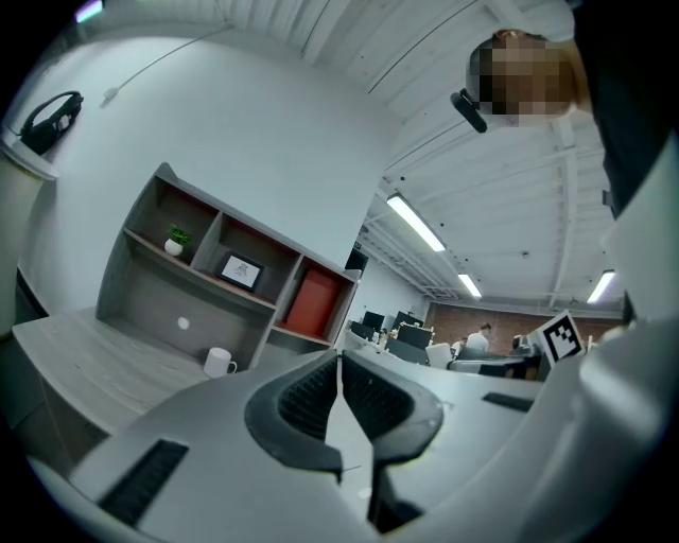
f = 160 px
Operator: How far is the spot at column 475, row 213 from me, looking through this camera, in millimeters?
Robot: Around 1756 millimeters
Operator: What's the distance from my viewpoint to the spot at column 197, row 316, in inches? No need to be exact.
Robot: Around 20 inches
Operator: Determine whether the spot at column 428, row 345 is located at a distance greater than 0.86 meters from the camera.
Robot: Yes
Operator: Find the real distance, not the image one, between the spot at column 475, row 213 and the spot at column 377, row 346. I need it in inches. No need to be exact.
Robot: Around 106 inches
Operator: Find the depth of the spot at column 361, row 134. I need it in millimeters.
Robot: Around 910 millimeters
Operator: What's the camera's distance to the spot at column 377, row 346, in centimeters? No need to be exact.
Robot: Around 276 centimeters
